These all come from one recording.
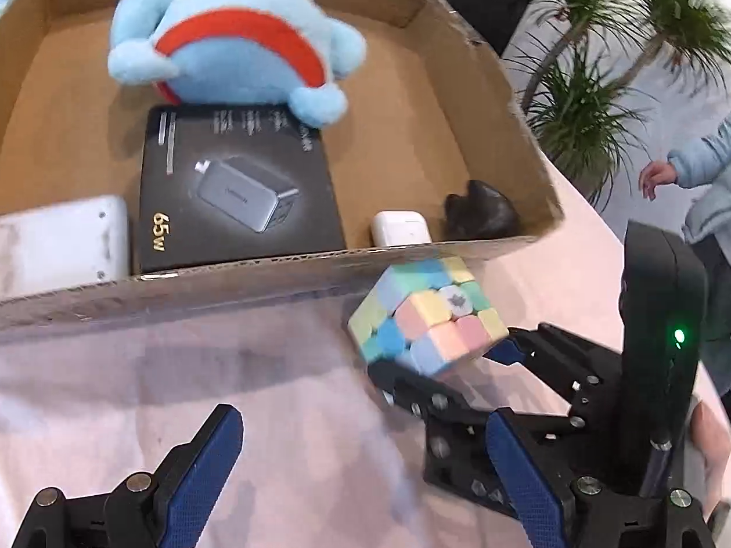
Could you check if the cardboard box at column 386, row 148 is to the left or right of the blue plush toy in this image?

right

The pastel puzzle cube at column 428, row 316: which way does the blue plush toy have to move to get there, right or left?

right

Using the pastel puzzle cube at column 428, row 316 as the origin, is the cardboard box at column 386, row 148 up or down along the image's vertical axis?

up

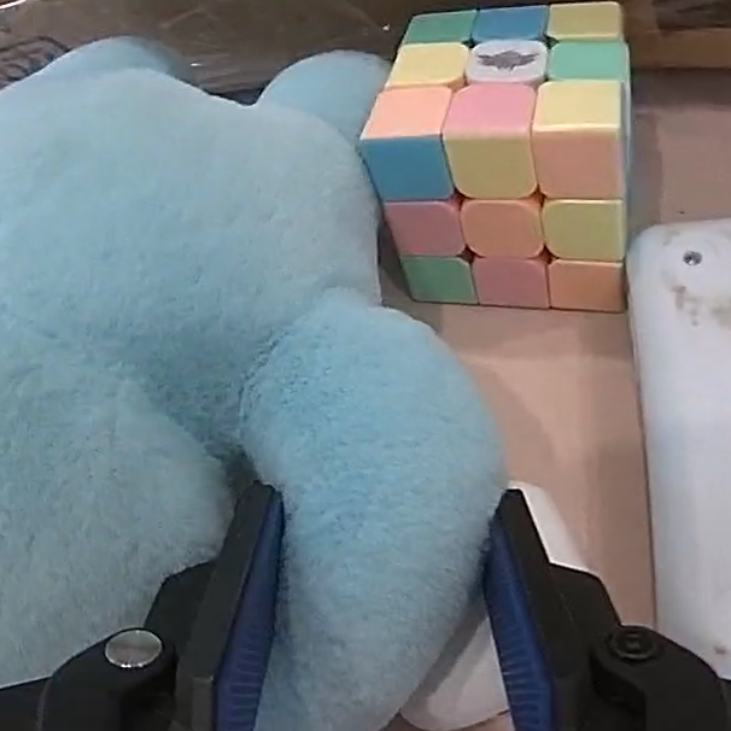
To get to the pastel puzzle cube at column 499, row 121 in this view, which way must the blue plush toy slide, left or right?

right

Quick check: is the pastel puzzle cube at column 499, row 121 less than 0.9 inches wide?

no

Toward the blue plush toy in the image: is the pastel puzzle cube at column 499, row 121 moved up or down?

down

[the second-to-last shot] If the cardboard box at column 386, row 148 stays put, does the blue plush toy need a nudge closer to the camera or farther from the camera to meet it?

farther

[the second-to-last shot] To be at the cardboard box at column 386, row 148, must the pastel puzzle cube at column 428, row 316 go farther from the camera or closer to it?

farther

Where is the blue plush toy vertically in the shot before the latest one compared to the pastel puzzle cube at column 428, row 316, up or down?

up

